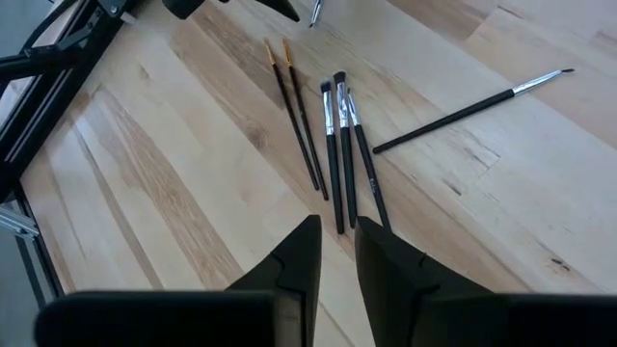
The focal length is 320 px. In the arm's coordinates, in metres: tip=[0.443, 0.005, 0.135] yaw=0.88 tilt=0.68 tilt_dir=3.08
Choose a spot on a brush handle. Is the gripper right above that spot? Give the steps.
Brush handle: at (331, 139)
Spot straight below the gripper: (405, 230)
Gap right in the picture ≈ -0.057 m
Gap up in the picture ≈ 0.077 m
Picture right, in the arm's axes = (cos(yaw), sin(yaw)) = (cos(0.88), sin(0.88)) = (0.637, 0.771)
Picture up, in the arm's axes = (-sin(yaw), cos(yaw)) = (-0.771, 0.637)
Move = gap right × picture right + gap up × picture up = -0.057 × (0.637, 0.771) + 0.077 × (-0.771, 0.637) = (-0.096, 0.005) m
Goal = tip + move = (0.443, 0.005) + (-0.096, 0.005) = (0.347, 0.010) m
Distance to move = √((-0.096)² + 0.005²) = 0.096 m
Lined up (within 0.02 m)? 0.096 ≥ 0.02, so no
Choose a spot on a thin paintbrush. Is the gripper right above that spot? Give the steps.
Thin paintbrush: at (511, 93)
Spot straight below the gripper: (405, 230)
Gap right in the picture ≈ 0.077 m
Gap up in the picture ≈ 0.095 m
Picture right, in the arm's axes = (cos(yaw), sin(yaw)) = (cos(0.88), sin(0.88)) = (0.637, 0.771)
Picture up, in the arm's axes = (-sin(yaw), cos(yaw)) = (-0.771, 0.637)
Move = gap right × picture right + gap up × picture up = 0.077 × (0.637, 0.771) + 0.095 × (-0.771, 0.637) = (-0.024, 0.120) m
Goal = tip + move = (0.443, 0.005) + (-0.024, 0.120) = (0.419, 0.125) m
Distance to move = √((-0.024)² + 0.120²) = 0.122 m
Lined up (within 0.02 m)? 0.122 ≥ 0.02, so no
